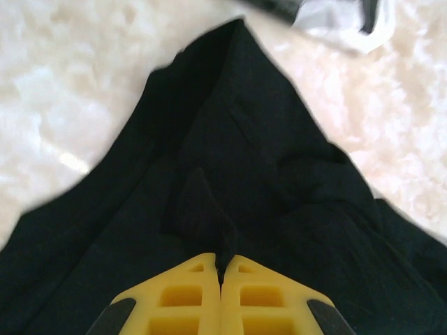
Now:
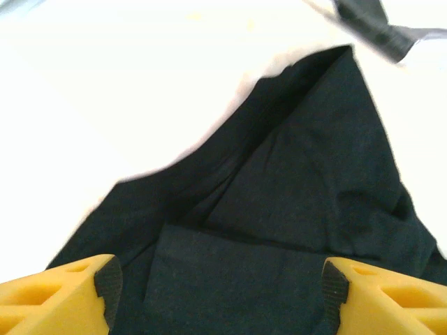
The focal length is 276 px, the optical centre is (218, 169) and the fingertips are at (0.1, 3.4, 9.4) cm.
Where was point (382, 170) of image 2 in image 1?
[307, 128]
